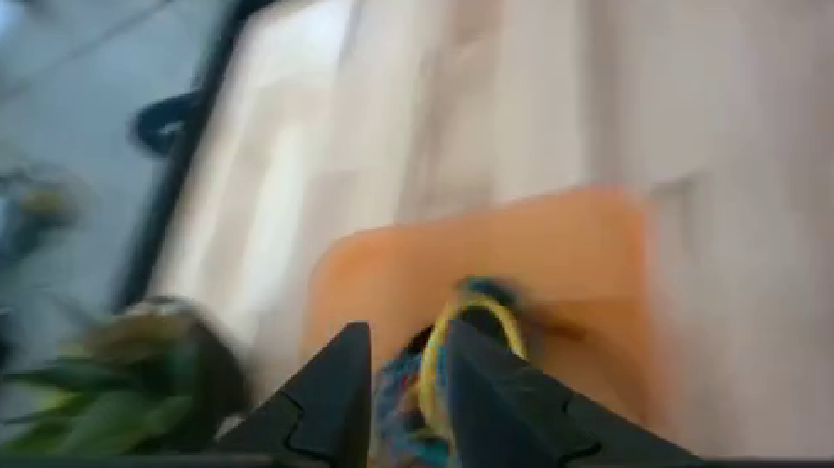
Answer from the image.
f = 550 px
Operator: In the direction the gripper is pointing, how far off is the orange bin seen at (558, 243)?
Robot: Around 0.089 metres.
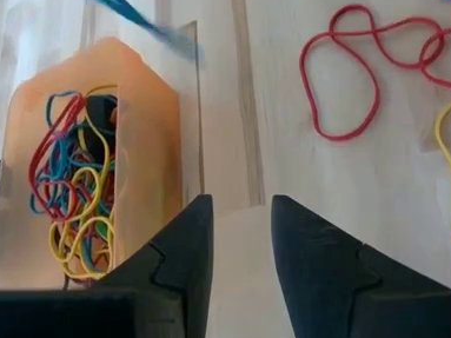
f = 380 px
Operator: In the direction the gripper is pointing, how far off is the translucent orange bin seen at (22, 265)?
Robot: Around 0.135 metres.
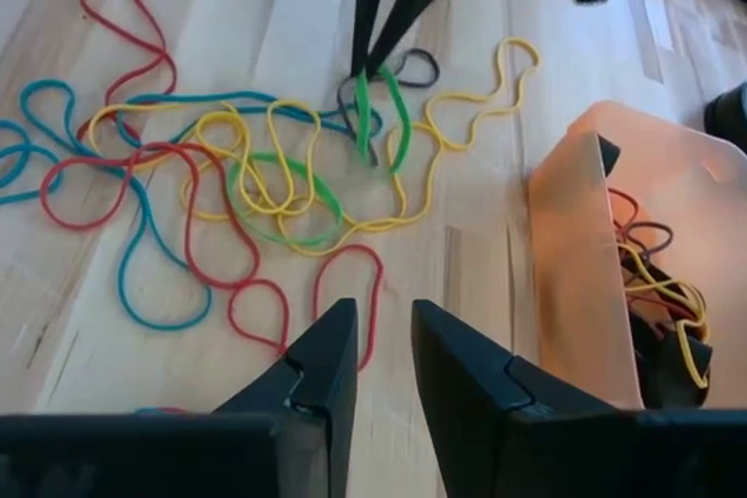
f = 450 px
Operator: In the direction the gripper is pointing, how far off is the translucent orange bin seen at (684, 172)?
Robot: Around 0.205 metres.
